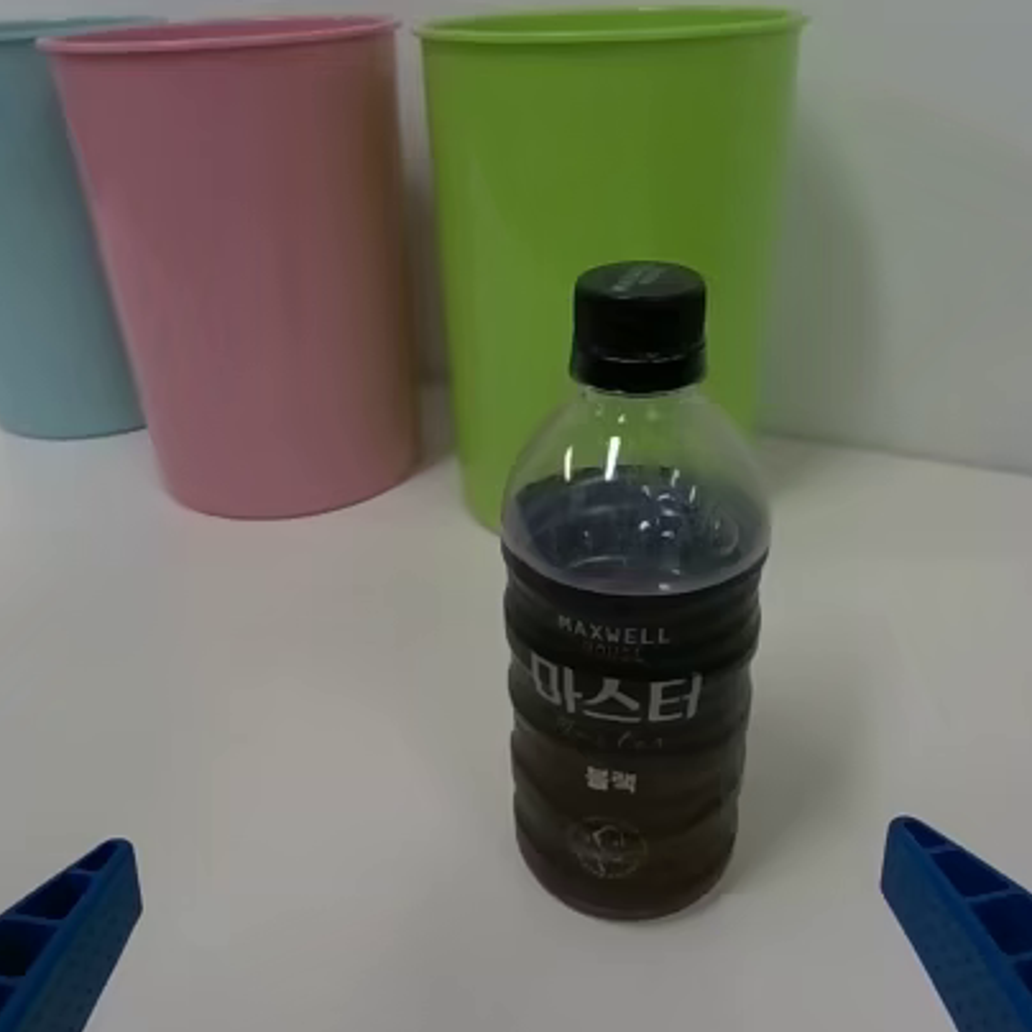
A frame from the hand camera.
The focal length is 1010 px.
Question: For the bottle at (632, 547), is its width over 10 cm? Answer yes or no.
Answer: No.

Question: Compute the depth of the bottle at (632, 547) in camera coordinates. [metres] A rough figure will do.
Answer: It's about 0.23 m away.

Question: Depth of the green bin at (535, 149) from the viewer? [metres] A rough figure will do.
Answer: It's roughly 0.38 m from the lens.

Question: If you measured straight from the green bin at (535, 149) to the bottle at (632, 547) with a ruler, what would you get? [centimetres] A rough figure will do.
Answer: Approximately 22 cm.

